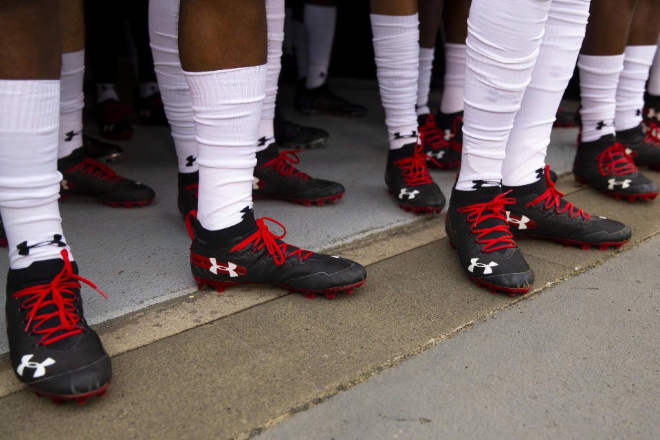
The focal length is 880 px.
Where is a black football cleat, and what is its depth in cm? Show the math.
Position in the image: (266, 260)
Opposite edges: (190, 246), (364, 280)
Size in pixels = √((364 − 190)² + (280 − 246)²) = 177 px
Actual size ≈ 29.4 cm
Distance from the camera = focal length × actual size ÷ size in pixels = 880 × 29.4 ÷ 177 = 146.2 cm
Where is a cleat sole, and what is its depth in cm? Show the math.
Position in the image: (291, 290)
Opposite edges: (196, 283), (361, 284)
Size in pixels = √((361 − 196)² + (284 − 283)²) = 165 px
Actual size ≈ 27.8 cm
Distance from the camera = focal length × actual size ÷ size in pixels = 880 × 27.8 ÷ 165 = 148.3 cm
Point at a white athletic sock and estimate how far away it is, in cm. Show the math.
Position in the image: (226, 140)
Opposite edges: (221, 228), (230, 69)
Size in pixels = √((230 − 221)² + (228 − 69)²) = 159 px
Actual size ≈ 25.6 cm
Distance from the camera = focal length × actual size ÷ size in pixels = 880 × 25.6 ÷ 159 = 141.7 cm
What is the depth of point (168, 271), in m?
1.553
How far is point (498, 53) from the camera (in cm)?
148.0
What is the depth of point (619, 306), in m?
1.456
